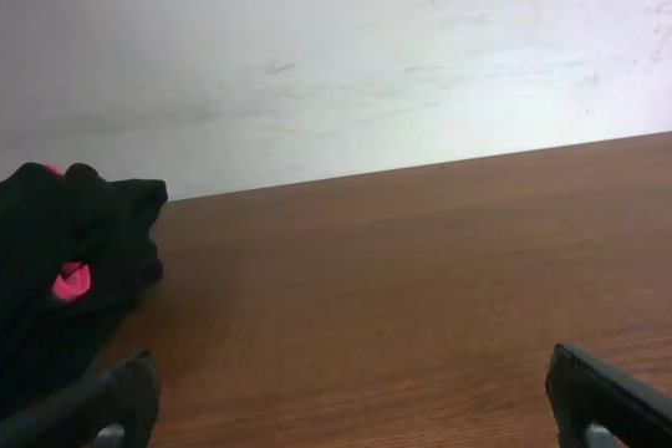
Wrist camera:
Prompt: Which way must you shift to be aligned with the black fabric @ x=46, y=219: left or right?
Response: left

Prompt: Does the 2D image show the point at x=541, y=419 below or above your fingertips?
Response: below

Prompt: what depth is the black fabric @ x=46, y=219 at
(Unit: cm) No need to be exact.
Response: 27

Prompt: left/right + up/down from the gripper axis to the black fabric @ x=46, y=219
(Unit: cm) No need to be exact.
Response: left: 21, down: 5

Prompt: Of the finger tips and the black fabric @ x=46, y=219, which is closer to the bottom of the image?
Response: the finger tips

